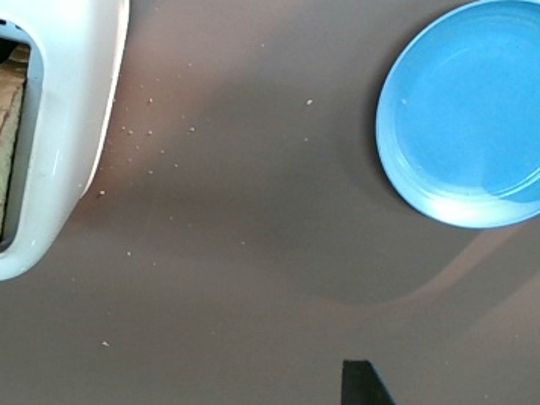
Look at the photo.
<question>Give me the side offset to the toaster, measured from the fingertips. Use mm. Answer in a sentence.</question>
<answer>The lateral offset of the toaster from the gripper fingertips is 72 mm left.</answer>
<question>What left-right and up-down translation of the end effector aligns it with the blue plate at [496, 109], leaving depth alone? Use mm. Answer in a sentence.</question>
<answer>Getting the TCP in line with the blue plate takes 259 mm right and 67 mm up.</answer>
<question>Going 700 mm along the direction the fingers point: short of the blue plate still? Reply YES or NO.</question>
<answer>NO.</answer>
